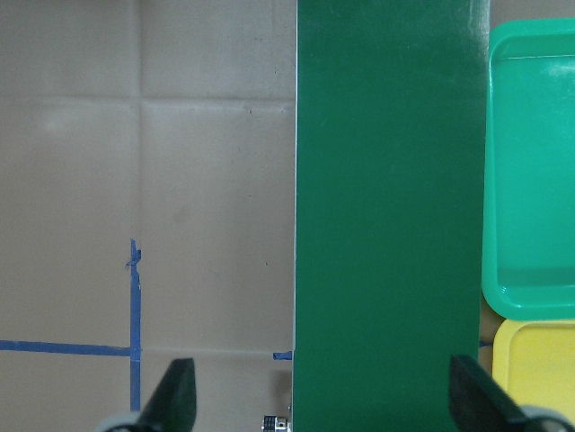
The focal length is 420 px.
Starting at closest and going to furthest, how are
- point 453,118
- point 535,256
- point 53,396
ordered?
point 453,118 → point 535,256 → point 53,396

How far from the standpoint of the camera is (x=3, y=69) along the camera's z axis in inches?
15.96

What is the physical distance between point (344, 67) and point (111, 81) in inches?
9.07

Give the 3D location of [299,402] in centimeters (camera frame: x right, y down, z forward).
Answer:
(0.5, 15.3, 33.5)

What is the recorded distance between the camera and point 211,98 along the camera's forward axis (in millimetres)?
398

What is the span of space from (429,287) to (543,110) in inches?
8.12

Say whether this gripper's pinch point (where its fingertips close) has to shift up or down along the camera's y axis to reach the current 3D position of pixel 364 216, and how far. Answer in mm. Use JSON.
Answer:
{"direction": "up", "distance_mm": 57}

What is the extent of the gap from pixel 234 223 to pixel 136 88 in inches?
6.35

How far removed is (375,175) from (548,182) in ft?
0.609

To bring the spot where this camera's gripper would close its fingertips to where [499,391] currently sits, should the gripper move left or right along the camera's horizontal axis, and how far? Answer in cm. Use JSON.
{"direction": "right", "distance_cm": 4.9}

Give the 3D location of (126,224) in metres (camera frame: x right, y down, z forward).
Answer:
(-0.164, 0.011, 0.408)

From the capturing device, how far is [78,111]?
404mm

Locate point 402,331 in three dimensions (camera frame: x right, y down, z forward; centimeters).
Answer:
(8.7, 9.4, 33.1)

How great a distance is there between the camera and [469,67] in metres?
0.318

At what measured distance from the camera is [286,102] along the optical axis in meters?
0.395

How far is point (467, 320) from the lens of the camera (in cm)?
32.9

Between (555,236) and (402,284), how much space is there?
176mm

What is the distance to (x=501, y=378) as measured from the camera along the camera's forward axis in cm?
37.6

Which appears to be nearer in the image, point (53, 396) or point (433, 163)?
point (433, 163)

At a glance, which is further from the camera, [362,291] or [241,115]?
[241,115]

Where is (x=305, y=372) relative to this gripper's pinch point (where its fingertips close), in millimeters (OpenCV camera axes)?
(0, 68, 174)

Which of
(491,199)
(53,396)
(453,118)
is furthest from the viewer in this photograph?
(53,396)

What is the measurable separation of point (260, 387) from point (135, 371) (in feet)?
0.417

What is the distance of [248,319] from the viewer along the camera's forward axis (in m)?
0.408

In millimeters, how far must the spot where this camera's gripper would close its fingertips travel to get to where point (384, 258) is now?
181

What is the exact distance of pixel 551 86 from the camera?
1.258ft

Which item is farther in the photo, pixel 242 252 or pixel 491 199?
pixel 242 252
